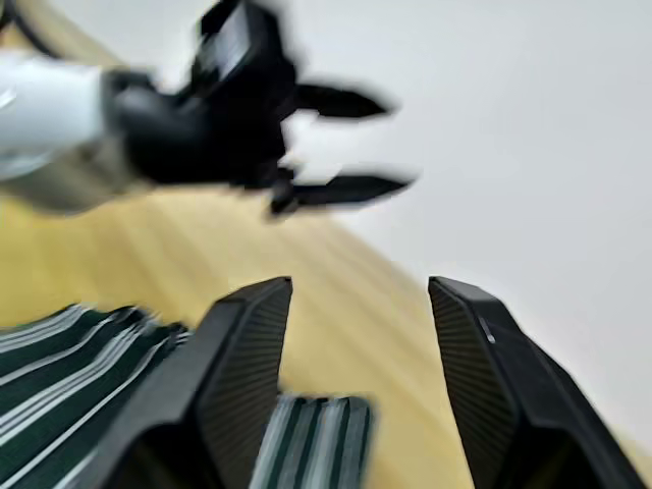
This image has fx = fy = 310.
Checking: how far is the surface at <130, 188> from my camera right now, in meters? Format: JSON

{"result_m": 0.192}

Quick one: the surface at <489, 334> or the striped shirt at <82, 357>, which is farther out from the camera? Format: JSON

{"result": "striped shirt at <82, 357>"}

Is the surface at <129, 152> out past 0.3 metres from the camera? Format: JSON

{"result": false}

